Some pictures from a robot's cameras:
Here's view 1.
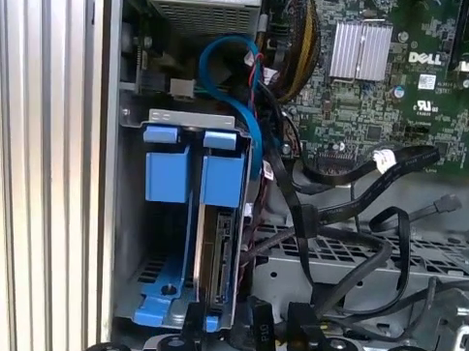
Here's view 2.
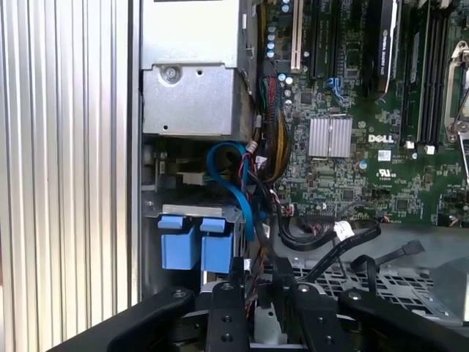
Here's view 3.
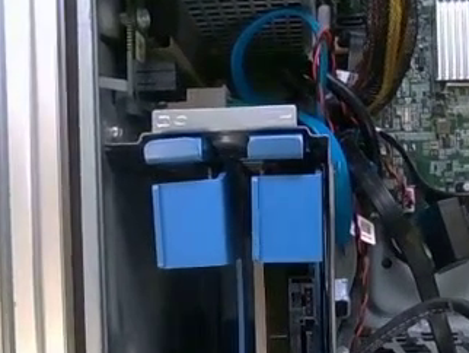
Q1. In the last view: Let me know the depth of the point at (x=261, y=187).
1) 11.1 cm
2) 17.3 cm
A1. 2

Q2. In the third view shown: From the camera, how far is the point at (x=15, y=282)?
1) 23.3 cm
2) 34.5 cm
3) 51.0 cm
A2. 2

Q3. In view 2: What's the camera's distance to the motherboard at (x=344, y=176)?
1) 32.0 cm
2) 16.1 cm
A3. 1

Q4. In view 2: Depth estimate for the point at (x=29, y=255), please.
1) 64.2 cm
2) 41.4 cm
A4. 2

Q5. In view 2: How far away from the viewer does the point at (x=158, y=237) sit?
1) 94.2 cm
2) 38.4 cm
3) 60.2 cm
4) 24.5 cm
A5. 4

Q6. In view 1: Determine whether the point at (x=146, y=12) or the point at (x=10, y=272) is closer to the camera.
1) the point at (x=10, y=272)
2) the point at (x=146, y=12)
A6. 2

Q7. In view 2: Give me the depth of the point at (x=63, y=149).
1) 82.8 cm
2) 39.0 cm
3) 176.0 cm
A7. 2

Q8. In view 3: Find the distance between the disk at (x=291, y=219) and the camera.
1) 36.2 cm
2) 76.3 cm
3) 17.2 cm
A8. 3

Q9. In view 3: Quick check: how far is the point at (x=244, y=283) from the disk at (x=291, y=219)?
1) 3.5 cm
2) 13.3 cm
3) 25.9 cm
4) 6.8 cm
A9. 1

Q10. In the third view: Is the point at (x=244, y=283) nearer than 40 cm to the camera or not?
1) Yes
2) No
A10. 1

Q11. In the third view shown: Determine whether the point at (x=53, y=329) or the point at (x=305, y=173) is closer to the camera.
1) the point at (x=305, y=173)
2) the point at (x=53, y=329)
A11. 1

